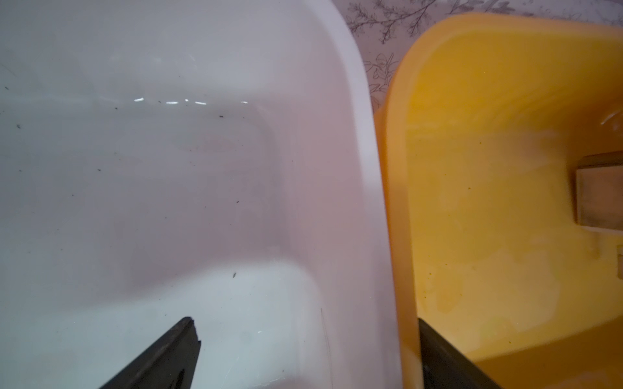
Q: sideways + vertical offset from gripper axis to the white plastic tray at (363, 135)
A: Shift 0.021m right and 0.073m up.
